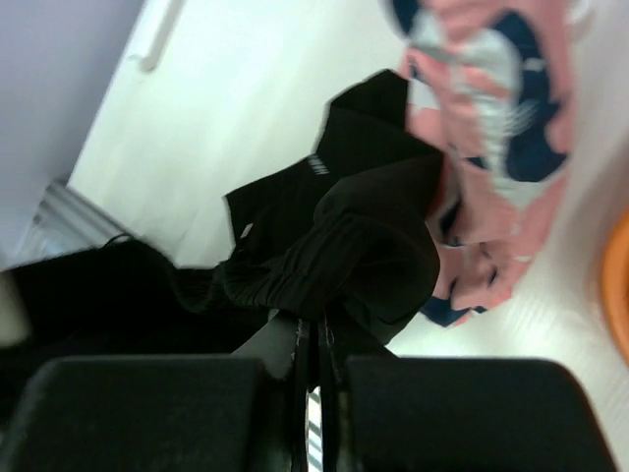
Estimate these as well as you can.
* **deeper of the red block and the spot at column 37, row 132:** not in frame
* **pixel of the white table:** column 226, row 118
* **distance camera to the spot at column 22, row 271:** 387 millimetres
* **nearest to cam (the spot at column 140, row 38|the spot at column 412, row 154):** the spot at column 412, row 154
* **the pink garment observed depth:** 144 millimetres
